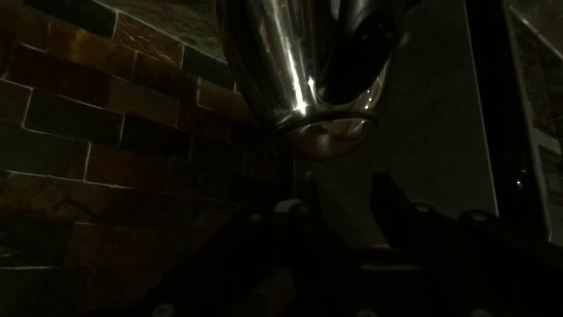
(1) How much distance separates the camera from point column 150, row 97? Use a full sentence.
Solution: Point column 150, row 97 lies at roughly 45.7 cm from the camera.
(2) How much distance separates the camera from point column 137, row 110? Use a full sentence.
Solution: Point column 137, row 110 lies at roughly 44.0 cm from the camera.
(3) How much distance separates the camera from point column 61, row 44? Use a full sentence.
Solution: Point column 61, row 44 lies at roughly 39.0 cm from the camera.
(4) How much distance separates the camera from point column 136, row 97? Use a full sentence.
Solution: Point column 136, row 97 lies at roughly 44.3 cm from the camera.
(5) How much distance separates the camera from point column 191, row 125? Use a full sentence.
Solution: Point column 191, row 125 lies at roughly 49.4 cm from the camera.
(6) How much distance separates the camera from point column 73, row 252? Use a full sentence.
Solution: Point column 73, row 252 lies at roughly 36.3 cm from the camera.
